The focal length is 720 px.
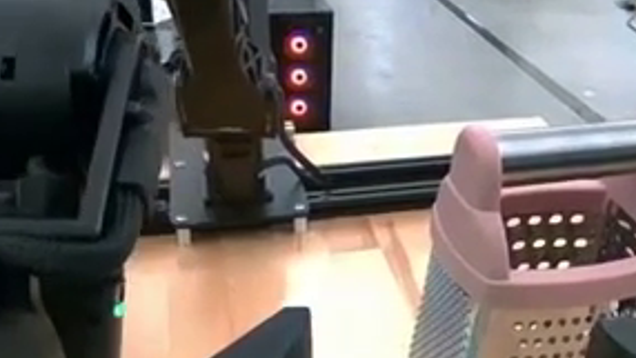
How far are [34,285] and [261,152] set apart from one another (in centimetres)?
49.9

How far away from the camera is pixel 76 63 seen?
19.6cm

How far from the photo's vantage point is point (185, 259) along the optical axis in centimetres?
64.8

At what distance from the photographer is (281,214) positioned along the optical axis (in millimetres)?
679

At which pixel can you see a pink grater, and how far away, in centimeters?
[534, 343], 31.6 centimeters

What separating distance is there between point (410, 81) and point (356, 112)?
42.3 cm

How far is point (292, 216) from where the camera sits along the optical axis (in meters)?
0.683

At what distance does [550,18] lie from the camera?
413.9cm

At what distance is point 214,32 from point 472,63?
3.111 metres

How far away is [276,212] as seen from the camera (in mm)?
681

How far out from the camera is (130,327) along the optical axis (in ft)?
1.865

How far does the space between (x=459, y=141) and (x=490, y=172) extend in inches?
0.81

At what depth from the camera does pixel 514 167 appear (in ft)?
0.976

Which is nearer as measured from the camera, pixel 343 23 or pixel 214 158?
pixel 214 158

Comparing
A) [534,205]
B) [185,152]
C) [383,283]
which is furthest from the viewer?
[185,152]

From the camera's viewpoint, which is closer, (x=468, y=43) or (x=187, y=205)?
(x=187, y=205)

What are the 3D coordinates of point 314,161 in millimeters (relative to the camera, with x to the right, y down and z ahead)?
(-1, -19, 787)

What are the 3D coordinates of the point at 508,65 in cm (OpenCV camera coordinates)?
(93.1, -55.2, 347.2)
